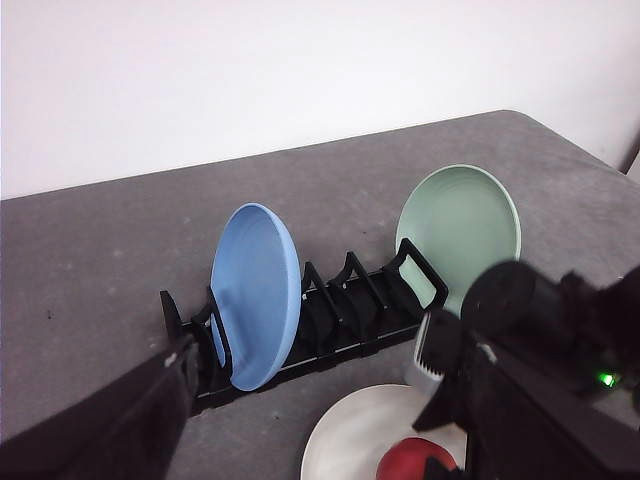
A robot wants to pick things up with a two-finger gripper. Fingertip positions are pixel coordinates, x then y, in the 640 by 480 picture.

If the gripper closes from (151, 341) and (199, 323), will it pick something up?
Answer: Yes

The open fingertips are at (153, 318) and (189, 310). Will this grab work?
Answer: Yes

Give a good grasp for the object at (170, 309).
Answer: [[156, 327], [190, 318]]

